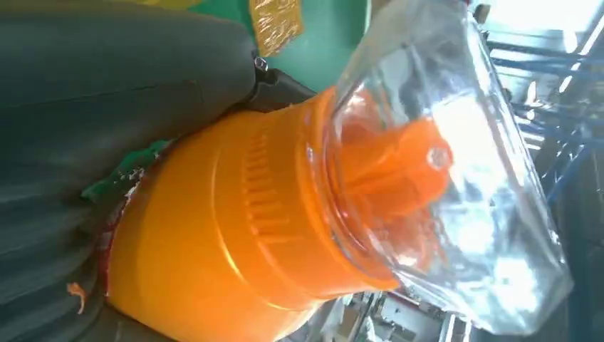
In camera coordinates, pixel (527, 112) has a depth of 274.8 centimetres.
